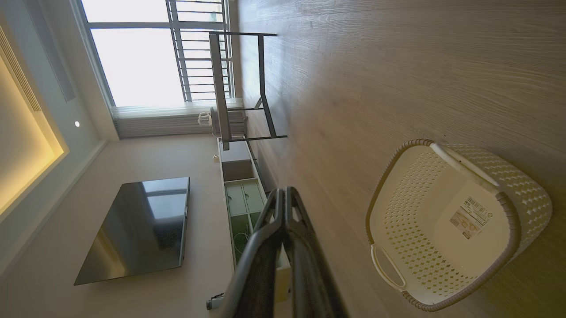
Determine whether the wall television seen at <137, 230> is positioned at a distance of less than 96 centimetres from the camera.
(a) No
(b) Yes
(a) No
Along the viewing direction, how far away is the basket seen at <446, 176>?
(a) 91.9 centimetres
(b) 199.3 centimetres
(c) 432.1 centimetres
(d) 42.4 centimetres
(d) 42.4 centimetres
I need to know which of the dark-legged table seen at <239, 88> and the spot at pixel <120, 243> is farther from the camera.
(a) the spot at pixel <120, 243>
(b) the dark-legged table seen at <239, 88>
(b) the dark-legged table seen at <239, 88>
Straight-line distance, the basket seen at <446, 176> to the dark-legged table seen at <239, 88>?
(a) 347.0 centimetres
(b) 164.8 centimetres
(a) 347.0 centimetres
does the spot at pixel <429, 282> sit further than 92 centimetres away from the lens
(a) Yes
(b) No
(b) No
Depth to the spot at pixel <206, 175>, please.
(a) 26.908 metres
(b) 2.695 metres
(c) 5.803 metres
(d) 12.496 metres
(b) 2.695 metres
